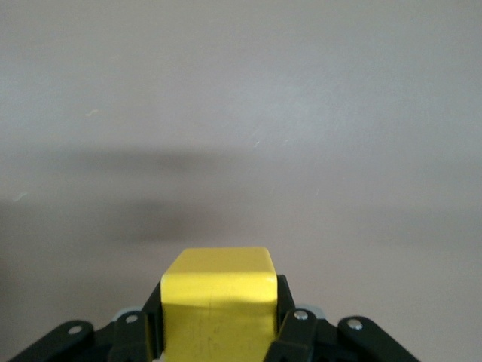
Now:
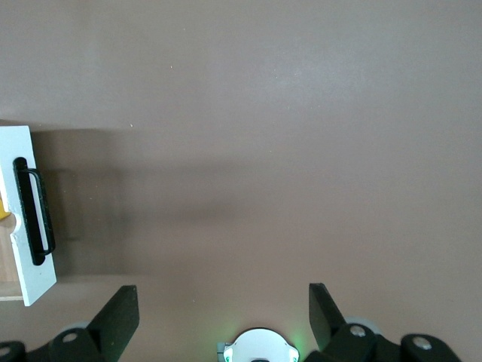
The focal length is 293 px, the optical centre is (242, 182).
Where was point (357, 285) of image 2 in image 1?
out of view
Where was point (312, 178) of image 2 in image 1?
[299, 292]
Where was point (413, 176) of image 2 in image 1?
[441, 297]
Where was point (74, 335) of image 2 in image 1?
on the gripper
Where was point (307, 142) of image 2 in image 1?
[296, 240]
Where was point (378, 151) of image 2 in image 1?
[396, 261]
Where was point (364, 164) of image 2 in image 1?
[375, 277]
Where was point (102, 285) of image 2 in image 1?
out of view
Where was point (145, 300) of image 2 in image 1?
out of view
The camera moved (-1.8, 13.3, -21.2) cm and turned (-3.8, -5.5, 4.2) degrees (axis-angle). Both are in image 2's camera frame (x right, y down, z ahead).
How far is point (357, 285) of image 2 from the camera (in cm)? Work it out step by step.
Match in image 1: out of view, so can't triangulate
Estimated depth ≈ 68.4 cm
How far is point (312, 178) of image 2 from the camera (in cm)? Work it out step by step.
Match in image 1: (299, 292)
Lens distortion: small
Corrected for the turn = (299, 292) rotated by (3.8, 5.5, -4.2) degrees = (335, 267)
Shift in y = 267 − 178 = 89 px
Pixels from centre = 267 − 182 = 85 px
Depth = (focal length × move down − pixels from centre × move ahead) ÷ shift = (293 × 13.3 − 85 × (-21.2)) ÷ 89 = (3896.9 − (-1802)) ÷ 89 = 5698.9 ÷ 89 = 64.0 cm
